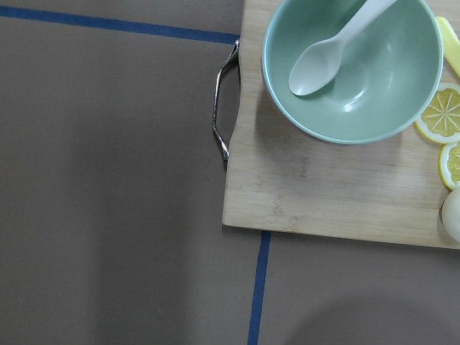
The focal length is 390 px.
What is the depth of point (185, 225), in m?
0.376
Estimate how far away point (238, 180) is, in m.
0.367
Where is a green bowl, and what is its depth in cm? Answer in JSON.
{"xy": [383, 86], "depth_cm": 33.8}
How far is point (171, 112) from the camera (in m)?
0.376
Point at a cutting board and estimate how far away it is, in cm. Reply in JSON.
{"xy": [294, 183], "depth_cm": 36.8}
